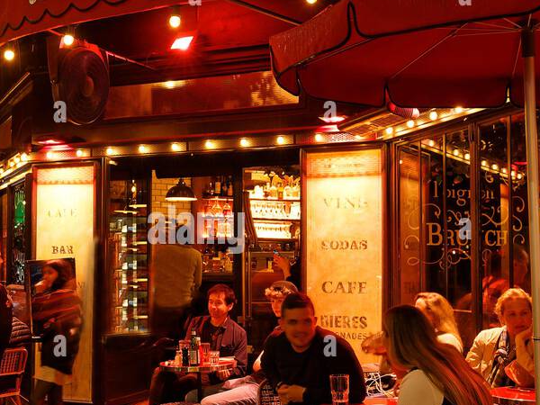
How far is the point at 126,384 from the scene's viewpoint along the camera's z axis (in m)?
9.27

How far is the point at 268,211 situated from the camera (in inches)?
425

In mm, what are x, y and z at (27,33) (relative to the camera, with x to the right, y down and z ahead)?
(-1894, -1314, 6396)

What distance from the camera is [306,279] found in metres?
9.06

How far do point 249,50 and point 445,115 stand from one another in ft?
7.96

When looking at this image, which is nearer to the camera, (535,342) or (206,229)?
(535,342)

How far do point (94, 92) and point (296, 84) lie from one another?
409cm

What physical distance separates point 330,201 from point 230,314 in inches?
82.5

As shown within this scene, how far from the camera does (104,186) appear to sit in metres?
9.44

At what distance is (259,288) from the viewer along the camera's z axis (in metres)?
10.5

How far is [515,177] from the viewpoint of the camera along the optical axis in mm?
7554

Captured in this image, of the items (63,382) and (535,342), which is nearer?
(535,342)

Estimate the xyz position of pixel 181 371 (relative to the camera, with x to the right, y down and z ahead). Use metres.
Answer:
(-0.78, 1.49, 7.12)

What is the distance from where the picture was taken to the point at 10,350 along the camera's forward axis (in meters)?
8.49

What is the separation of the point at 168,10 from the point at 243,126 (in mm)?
1684

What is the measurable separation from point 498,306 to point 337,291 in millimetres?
3269

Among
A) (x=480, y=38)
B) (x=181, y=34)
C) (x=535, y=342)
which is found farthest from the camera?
(x=181, y=34)

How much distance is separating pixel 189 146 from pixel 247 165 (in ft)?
3.19

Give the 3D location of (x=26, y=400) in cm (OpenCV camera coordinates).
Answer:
(-295, 240, 959)

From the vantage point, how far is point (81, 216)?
9.48 metres

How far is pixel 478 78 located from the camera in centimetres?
582

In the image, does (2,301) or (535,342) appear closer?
(535,342)

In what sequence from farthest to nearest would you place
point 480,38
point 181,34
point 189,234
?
point 189,234 → point 181,34 → point 480,38
